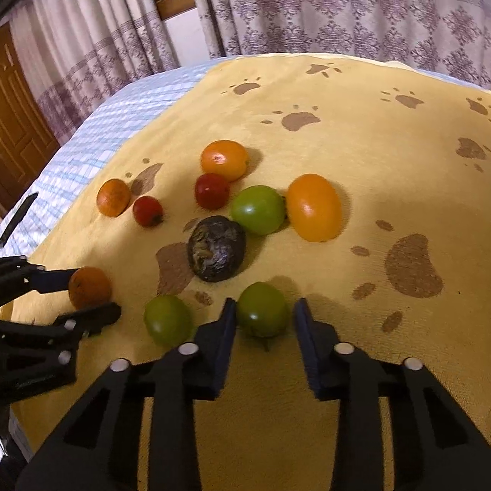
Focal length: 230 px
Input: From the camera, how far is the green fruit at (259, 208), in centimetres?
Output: Somewhere near 13.6cm.
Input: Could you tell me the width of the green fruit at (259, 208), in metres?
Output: Close to 0.033m.
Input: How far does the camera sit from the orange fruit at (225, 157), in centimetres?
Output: Looks like 17.0cm.
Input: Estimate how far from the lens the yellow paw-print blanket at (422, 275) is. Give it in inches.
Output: Roughly 4.4in from the viewpoint.
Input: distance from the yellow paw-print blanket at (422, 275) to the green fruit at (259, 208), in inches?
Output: Close to 4.2in.
